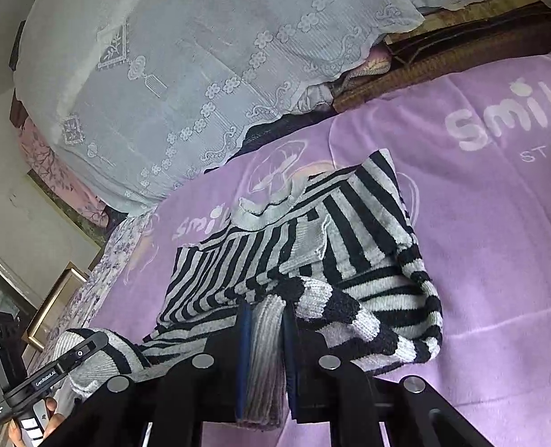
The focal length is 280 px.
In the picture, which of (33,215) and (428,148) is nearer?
(428,148)

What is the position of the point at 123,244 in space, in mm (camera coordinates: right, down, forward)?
(-643, 83, 1041)

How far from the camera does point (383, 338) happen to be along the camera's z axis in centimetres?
12.9

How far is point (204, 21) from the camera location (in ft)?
1.80

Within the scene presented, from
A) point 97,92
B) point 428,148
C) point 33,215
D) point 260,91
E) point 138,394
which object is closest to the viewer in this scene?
point 138,394

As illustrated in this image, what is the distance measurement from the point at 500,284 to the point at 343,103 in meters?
0.54

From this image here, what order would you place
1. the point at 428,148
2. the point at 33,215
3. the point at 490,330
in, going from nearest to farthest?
the point at 490,330
the point at 428,148
the point at 33,215

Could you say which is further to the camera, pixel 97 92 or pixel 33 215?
pixel 33 215

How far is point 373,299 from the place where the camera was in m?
0.20

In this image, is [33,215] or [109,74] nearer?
[109,74]

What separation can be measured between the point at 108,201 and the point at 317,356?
1400 millimetres

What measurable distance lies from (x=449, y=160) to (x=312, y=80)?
43.9cm

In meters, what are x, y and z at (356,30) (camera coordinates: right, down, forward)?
(0.171, -0.406, 0.457)

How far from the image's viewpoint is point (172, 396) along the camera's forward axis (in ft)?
0.19

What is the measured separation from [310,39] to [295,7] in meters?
0.08

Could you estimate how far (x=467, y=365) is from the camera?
0.13 m

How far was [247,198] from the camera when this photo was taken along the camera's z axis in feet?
1.80

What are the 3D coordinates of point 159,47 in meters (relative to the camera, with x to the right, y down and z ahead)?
(-0.322, -0.508, 0.620)

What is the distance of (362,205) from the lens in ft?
0.96

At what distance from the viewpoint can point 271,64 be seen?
59.5cm

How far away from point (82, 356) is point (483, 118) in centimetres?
51.5

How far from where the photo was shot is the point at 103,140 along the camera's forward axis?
885mm

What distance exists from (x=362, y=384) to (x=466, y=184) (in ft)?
0.82
